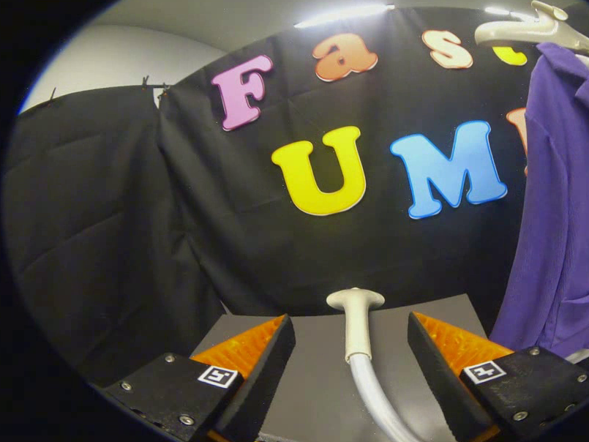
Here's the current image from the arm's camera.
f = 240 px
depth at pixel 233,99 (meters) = 0.80
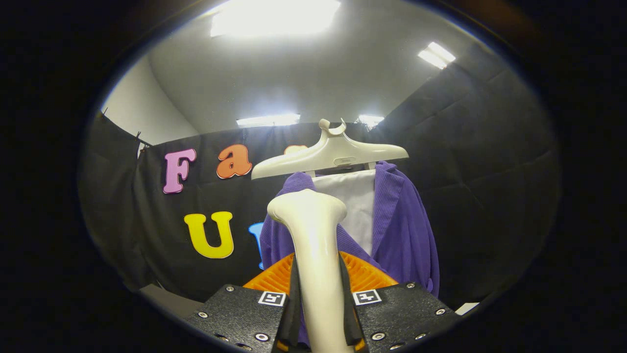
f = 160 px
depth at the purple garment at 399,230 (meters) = 0.28
